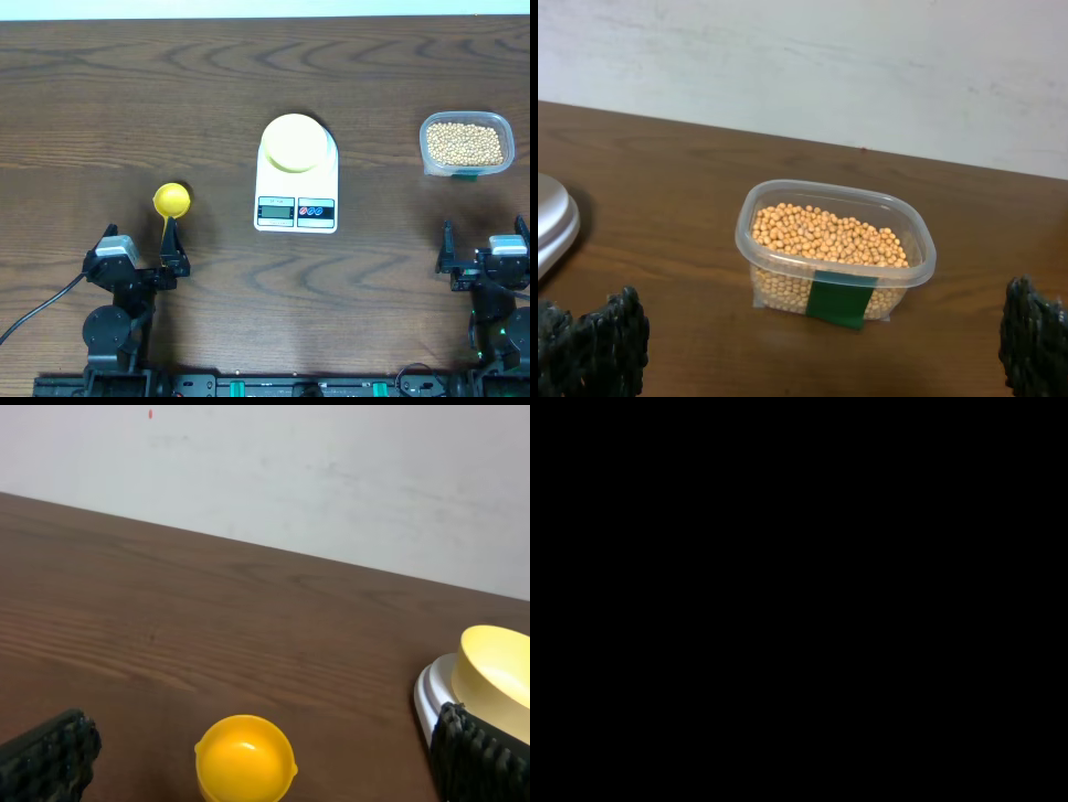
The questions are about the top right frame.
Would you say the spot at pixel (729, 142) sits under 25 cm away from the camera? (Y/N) N
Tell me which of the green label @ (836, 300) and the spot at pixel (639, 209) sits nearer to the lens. green label @ (836, 300)
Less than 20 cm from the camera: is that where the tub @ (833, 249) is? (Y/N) N
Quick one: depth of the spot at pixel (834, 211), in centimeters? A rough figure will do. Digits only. 34
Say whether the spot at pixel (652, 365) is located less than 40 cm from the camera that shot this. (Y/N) Y
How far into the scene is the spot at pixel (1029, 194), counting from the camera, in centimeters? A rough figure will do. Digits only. 55
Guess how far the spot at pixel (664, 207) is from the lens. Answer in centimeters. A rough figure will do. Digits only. 40
